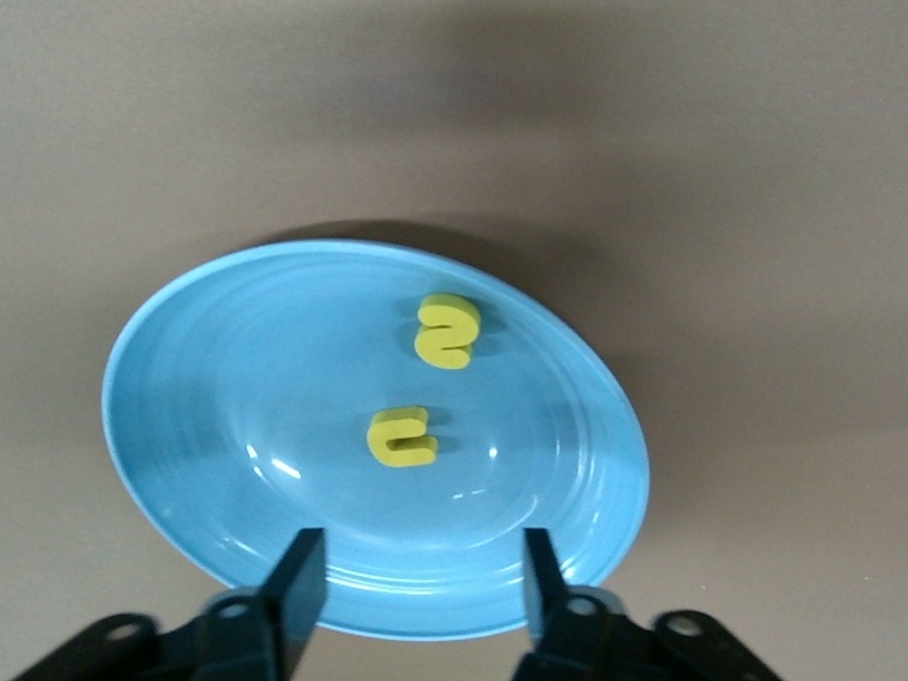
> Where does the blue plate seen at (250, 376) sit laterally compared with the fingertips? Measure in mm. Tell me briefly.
Taken left-right from the claw, the blue plate seen at (250, 376) is located 66 mm left.
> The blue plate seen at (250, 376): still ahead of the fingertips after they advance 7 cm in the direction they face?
nope
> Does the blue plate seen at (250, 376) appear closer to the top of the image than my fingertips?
Yep.
